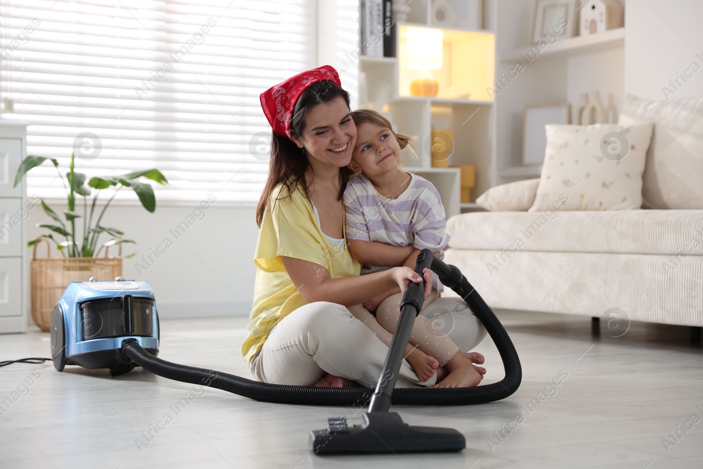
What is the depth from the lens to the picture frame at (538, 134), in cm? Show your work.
Edge pixels: (541, 104), (541, 163)
Actual size across the view ~ 30.9 cm
Apparent size = 163 - 104 = 59 px
Focal length ~ 720 px
Depth = focal length * actual size / apparent size = 720 * 30.9 / 59 = 377.1 cm
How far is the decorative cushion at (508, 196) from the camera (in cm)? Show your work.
Edge pixels: (476, 199), (534, 199)
Actual size across the view ~ 24.2 cm
Apparent size = 534 - 476 = 58 px
Depth = focal length * actual size / apparent size = 720 * 24.2 / 58 = 300.4 cm
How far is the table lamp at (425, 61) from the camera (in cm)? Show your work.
Edge pixels: (424, 28), (422, 96)
Actual size across the view ~ 34.2 cm
Apparent size = sqrt((424 - 422)**2 + (96 - 28)**2) = 68 px
Depth = focal length * actual size / apparent size = 720 * 34.2 / 68 = 362.1 cm
